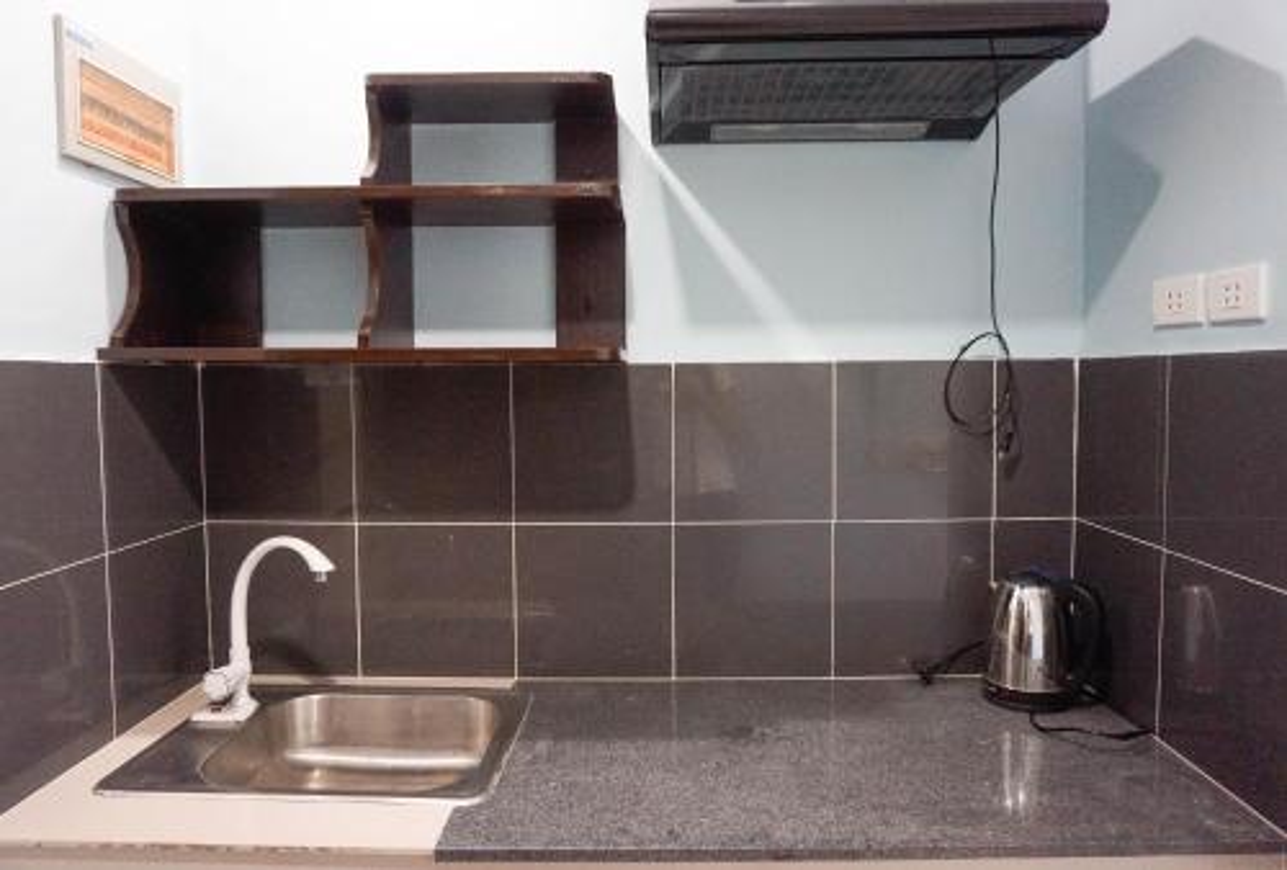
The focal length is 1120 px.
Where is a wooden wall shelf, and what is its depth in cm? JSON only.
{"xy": [230, 222], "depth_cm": 188.8}
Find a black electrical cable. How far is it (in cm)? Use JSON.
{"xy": [1005, 389], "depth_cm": 195.1}
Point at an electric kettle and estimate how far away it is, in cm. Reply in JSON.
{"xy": [1041, 642], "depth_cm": 180.4}
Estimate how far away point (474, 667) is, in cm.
199.3
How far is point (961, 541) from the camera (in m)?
1.97
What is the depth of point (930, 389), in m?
1.96
